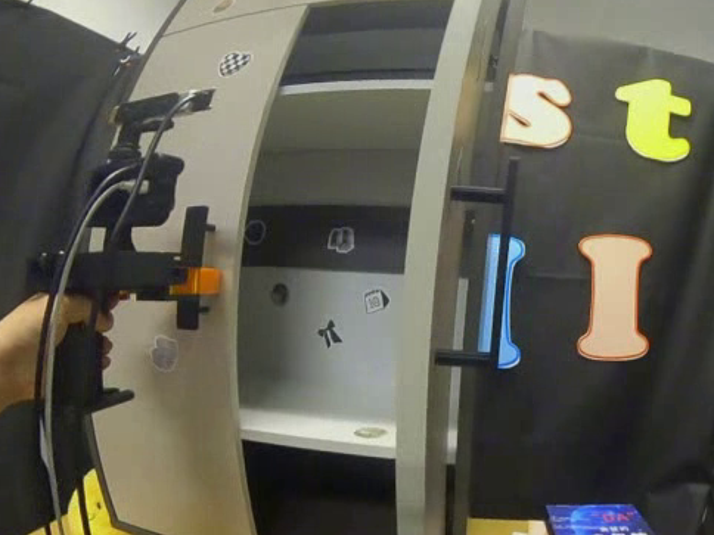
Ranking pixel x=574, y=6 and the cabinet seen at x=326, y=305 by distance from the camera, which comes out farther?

pixel x=574, y=6

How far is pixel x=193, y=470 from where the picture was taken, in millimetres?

399 mm

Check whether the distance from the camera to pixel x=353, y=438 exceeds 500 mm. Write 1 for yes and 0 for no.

0

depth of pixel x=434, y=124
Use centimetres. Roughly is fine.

20 cm

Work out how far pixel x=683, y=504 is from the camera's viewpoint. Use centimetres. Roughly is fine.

61 cm

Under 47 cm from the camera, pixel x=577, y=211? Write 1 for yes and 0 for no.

0

